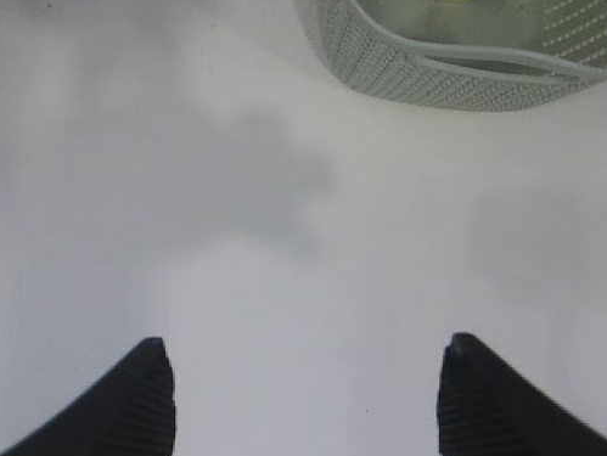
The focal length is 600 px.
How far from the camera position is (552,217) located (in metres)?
0.334

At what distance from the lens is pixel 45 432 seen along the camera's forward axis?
0.271 feet

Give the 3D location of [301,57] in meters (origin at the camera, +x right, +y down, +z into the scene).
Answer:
(-0.001, -0.093, 0.326)

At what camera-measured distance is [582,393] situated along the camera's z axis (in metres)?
0.322

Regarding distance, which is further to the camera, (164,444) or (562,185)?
(562,185)

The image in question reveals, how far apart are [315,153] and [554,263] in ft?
0.476

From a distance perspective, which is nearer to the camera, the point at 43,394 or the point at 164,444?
the point at 164,444

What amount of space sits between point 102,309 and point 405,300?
0.153 meters

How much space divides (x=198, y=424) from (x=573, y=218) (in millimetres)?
231

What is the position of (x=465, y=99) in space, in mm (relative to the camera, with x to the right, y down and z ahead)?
(80, -64, 294)

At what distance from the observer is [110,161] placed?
0.303 metres

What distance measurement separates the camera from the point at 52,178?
29.7 cm

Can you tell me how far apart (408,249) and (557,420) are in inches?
9.28

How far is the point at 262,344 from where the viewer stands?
30.0cm

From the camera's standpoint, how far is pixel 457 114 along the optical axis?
335 mm

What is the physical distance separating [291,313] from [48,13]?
7.77 inches

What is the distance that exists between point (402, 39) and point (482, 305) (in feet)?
0.511

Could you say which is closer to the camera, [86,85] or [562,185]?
[86,85]

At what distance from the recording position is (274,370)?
0.299 m

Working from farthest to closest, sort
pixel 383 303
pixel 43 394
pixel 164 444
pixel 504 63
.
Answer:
1. pixel 383 303
2. pixel 43 394
3. pixel 504 63
4. pixel 164 444

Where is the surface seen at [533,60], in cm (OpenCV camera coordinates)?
(9.3, -6.8, 24.1)

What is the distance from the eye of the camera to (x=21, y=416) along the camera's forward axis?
0.915 feet

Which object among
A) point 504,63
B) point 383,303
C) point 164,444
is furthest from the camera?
point 383,303
